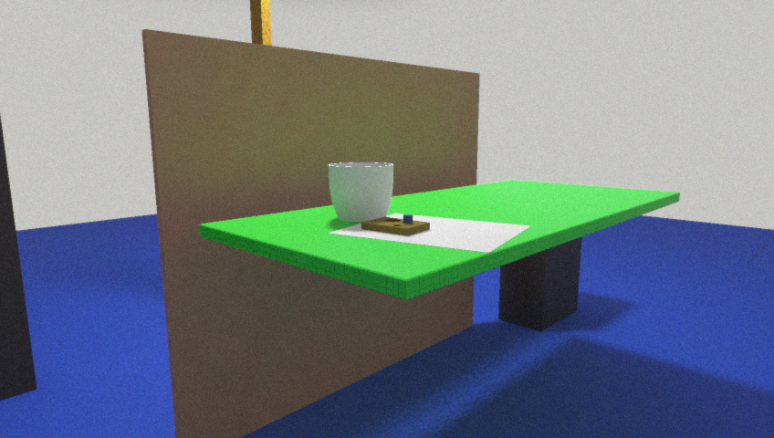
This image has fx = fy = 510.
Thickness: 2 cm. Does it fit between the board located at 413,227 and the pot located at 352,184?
Yep

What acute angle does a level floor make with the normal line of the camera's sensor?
Roughly 10 deg

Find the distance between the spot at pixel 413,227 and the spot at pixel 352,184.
Roughly 18 cm

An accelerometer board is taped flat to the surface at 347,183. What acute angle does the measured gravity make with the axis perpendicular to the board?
Roughly 87 deg

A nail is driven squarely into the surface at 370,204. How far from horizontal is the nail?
Roughly 12 deg

